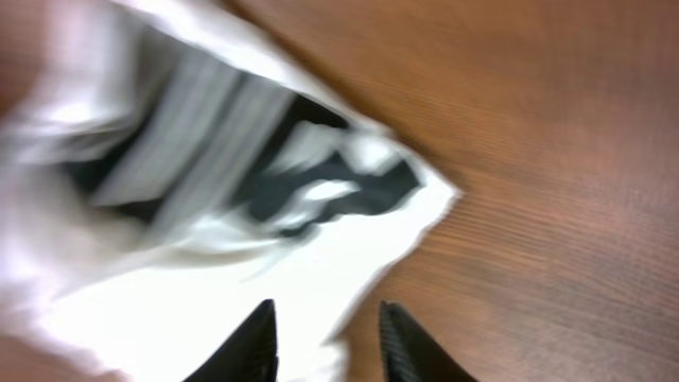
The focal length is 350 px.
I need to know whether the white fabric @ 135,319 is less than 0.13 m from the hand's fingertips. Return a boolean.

False

